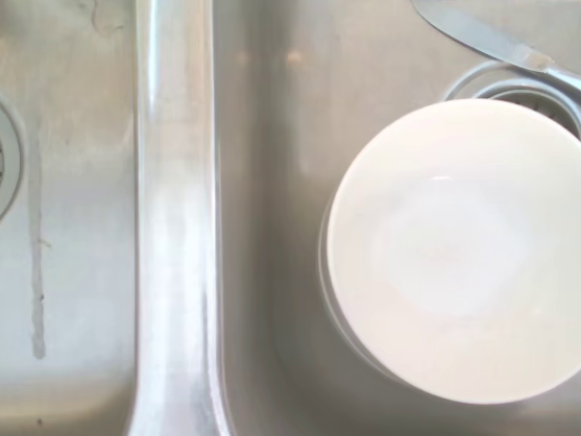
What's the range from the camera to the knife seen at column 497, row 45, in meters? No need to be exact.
~0.43 meters.
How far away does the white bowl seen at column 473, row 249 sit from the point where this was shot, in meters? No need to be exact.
~0.35 meters.
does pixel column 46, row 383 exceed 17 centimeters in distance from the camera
Yep.
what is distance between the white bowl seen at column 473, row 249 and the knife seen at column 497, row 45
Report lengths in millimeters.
~161 millimeters.
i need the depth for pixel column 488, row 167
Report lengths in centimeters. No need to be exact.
~34 centimeters.
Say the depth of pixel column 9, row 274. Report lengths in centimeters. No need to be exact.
~41 centimeters.
